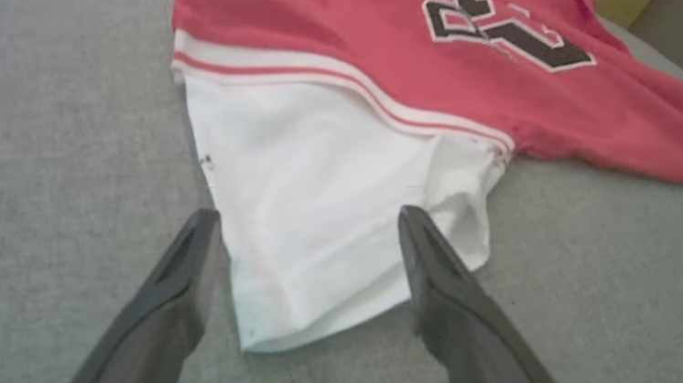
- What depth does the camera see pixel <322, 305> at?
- 5.2 inches
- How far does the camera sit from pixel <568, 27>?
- 13.8 inches
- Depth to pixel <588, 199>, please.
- 9.1 inches
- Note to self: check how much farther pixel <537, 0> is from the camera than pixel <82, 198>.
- 11.1 inches
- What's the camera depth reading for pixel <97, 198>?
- 5.3 inches
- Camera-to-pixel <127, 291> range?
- 4.8 inches
